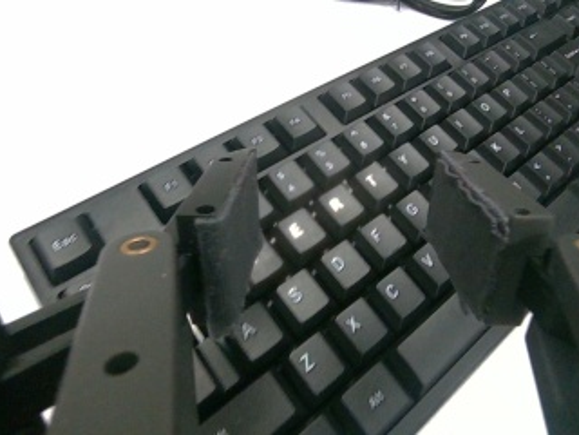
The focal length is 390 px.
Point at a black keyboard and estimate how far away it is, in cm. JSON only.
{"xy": [550, 86], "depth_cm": 20.6}
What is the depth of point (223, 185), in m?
0.091
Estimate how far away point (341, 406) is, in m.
0.118
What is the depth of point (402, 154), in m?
0.166
